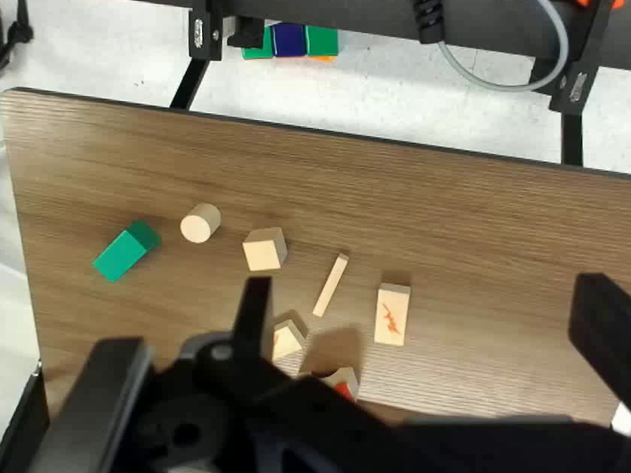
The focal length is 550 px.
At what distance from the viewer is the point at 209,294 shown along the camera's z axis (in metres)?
0.581

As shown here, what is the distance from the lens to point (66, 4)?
1.129m

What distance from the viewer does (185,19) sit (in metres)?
1.094

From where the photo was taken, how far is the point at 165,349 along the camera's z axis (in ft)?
2.048

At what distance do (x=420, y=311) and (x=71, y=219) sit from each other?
364mm

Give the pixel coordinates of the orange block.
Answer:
[345, 391]

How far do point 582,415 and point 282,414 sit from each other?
544mm

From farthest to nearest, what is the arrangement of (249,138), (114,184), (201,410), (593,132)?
(593,132) > (114,184) > (249,138) > (201,410)

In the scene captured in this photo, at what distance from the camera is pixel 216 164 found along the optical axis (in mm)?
512

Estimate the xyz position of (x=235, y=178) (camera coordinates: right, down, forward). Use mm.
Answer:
(-74, -54, 514)

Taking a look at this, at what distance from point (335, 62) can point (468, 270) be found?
0.652 meters

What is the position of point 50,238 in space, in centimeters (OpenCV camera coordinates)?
(-27.8, 0.2, 59.1)

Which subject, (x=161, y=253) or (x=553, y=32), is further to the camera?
(x=161, y=253)

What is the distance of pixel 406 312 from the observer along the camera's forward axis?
515 mm

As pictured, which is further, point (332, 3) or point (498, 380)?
point (498, 380)

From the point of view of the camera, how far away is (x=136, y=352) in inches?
4.26

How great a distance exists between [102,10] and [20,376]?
3.693 ft

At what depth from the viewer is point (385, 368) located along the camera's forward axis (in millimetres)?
573
